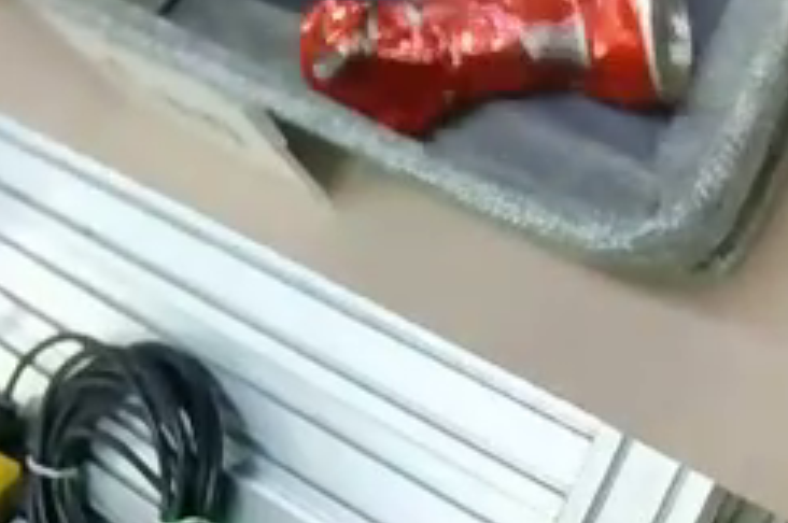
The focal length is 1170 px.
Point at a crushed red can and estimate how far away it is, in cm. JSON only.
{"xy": [592, 24], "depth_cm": 34.3}
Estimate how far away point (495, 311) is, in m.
0.41
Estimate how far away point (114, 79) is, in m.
0.49
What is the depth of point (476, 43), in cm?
36.6
